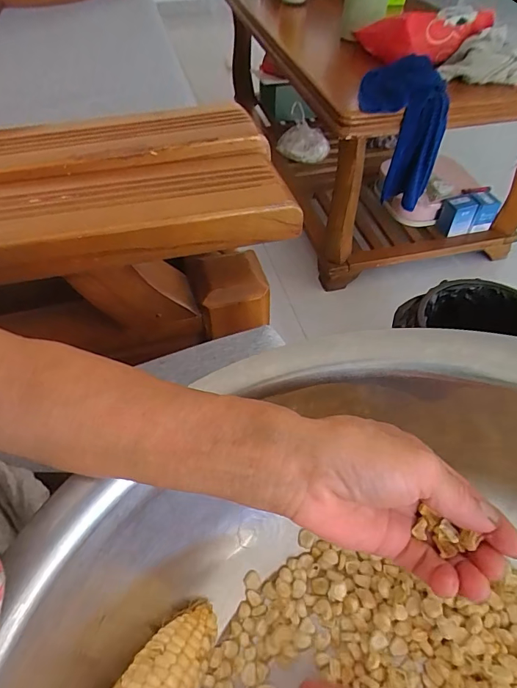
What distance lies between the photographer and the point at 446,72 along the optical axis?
0.788 meters

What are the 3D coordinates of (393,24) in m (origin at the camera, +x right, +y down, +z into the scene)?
(0.246, -0.583, 0.770)

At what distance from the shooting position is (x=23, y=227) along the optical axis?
0.373 metres

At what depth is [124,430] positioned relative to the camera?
0.691ft

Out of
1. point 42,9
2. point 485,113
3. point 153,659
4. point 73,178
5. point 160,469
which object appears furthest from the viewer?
point 42,9

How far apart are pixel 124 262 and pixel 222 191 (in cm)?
11.6

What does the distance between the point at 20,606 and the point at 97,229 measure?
0.922 ft

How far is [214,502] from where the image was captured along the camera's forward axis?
28.9 cm

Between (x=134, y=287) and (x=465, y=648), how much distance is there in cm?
37.9

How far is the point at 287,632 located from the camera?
0.270 metres

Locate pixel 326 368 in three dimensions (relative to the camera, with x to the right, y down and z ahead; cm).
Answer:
(4.3, 1.6, 26.7)

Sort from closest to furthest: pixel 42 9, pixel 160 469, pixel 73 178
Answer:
pixel 160 469, pixel 73 178, pixel 42 9

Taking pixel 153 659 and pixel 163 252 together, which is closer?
pixel 153 659

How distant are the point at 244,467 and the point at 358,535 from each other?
6.6cm

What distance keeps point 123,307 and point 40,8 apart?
164.8cm

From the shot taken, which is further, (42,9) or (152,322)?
(42,9)

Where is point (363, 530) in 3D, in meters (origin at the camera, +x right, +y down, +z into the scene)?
(0.052, 0.092, 0.207)

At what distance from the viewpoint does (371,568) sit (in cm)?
28.4

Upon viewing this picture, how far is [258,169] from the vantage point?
43.4 centimetres

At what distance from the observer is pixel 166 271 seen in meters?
0.465

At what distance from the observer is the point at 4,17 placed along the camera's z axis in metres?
1.499

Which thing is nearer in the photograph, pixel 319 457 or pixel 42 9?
pixel 319 457

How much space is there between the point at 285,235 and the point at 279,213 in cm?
2.7
